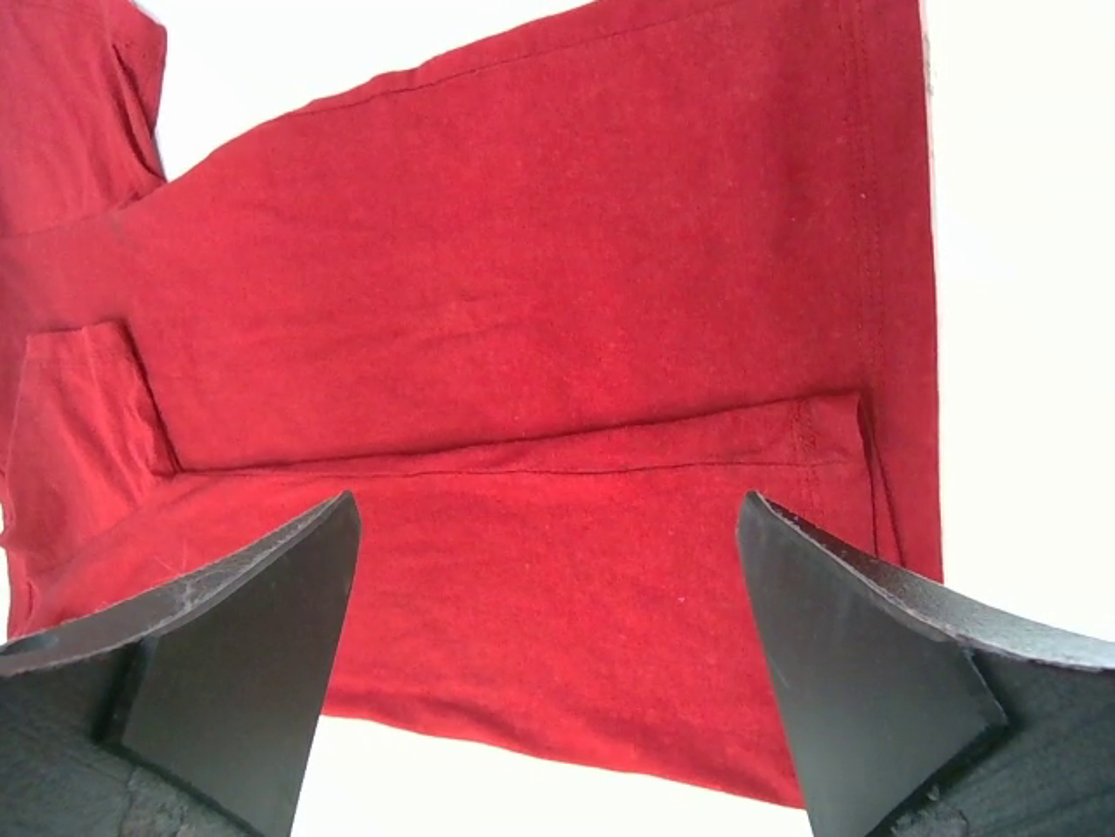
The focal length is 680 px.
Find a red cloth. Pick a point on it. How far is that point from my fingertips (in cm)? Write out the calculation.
Where the fingertips would meet: at (545, 515), depth ≈ 14.9 cm
Red cloth: at (575, 283), depth ≈ 28.7 cm
Forward = object depth - fingertip depth = 28.7 - 14.9 = 13.8 cm
Right of the fingertips ≈ 1.1 cm
Down from the fingertips ≈ -7.8 cm
Straight-line distance = sqrt(forward^2 + right^2 + down^2) = sqrt(13.8^2 + 1.1^2 + (-7.8)^2) = 15.9 cm
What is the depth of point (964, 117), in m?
0.221
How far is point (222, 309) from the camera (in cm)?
38.5
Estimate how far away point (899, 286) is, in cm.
23.3
